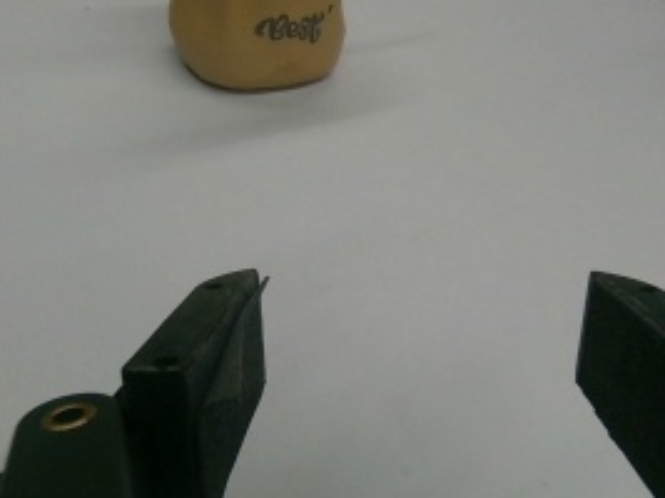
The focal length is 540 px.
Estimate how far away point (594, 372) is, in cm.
9.6
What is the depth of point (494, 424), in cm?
16.6
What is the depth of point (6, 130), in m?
0.207
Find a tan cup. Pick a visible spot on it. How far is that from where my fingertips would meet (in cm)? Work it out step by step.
Where the fingertips would meet: at (417, 320), depth ~ 11.4 cm
Tan cup: at (260, 33), depth ~ 23.9 cm
Forward = object depth - fingertip depth = 23.9 - 11.4 = 12.5 cm
Right of the fingertips ~ -5.9 cm
Down from the fingertips ~ -11.9 cm
Straight-line distance = sqrt(forward**2 + right**2 + down**2) = sqrt(12.5**2 + (-5.9)**2 + (-11.9)**2) = 18.2 cm
